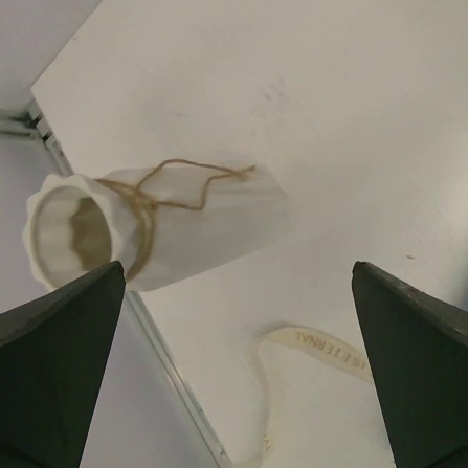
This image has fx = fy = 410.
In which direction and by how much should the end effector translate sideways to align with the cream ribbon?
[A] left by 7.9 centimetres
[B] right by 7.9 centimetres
B
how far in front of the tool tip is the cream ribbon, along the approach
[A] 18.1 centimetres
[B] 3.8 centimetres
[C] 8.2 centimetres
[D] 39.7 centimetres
C
